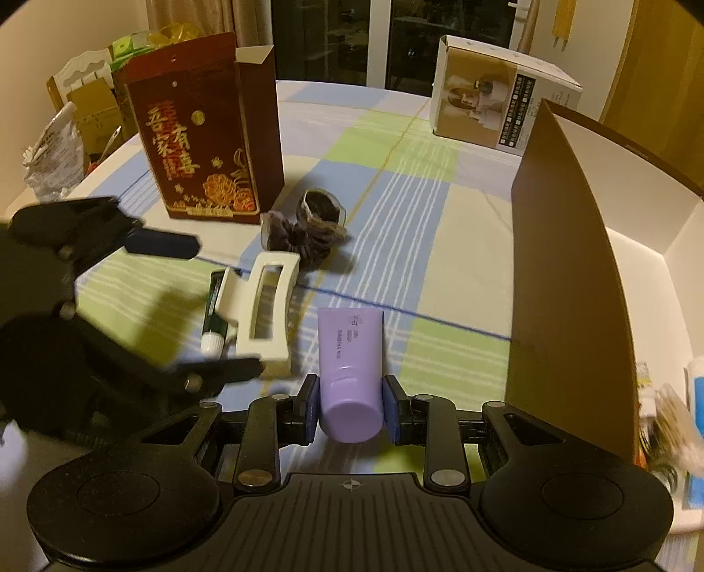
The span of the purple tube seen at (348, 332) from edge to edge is 27 mm.
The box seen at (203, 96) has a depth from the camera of 182 mm.
